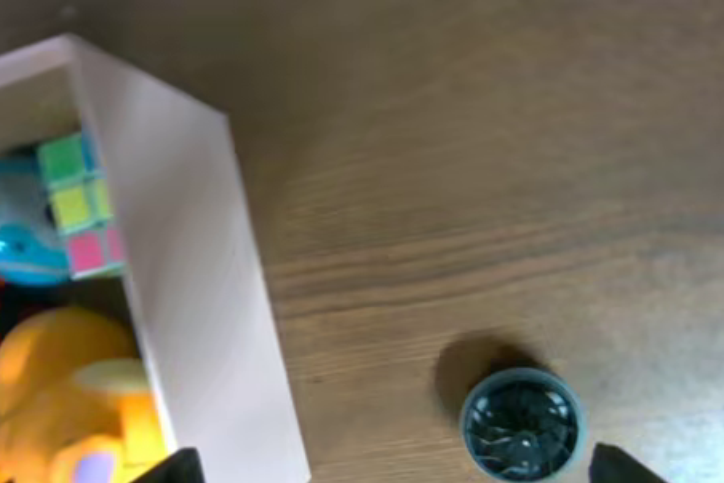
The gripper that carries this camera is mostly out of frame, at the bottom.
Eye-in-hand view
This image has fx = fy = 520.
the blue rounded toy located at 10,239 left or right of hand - left
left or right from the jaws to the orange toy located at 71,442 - left
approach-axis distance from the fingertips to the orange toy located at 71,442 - 57mm
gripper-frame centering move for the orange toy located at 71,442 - left by 101mm and down by 43mm
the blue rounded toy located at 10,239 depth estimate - 212mm
